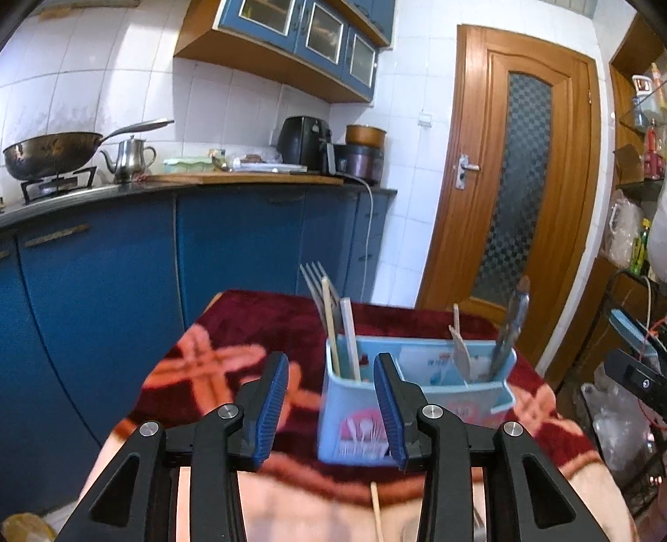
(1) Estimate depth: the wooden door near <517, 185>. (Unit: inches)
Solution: 43.6
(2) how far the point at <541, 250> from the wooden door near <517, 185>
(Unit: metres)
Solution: 0.360
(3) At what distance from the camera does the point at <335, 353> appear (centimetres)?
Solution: 21.5
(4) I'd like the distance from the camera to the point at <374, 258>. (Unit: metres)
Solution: 1.611
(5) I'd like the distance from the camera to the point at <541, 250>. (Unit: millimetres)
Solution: 1118
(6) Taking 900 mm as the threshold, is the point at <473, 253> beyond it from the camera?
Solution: yes
